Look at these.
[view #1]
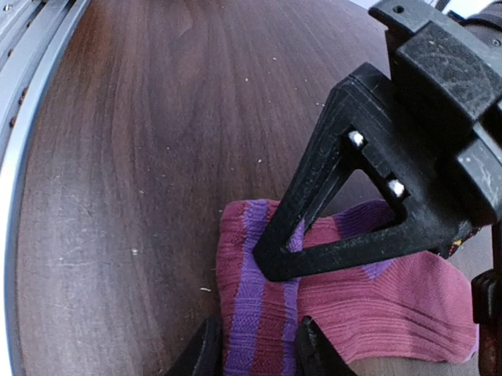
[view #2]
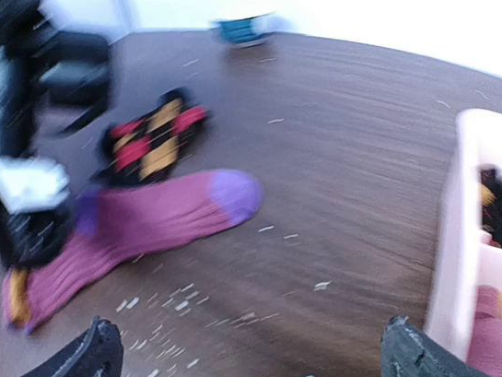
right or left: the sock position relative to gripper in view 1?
Right.
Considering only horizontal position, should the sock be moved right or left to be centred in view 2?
Right.
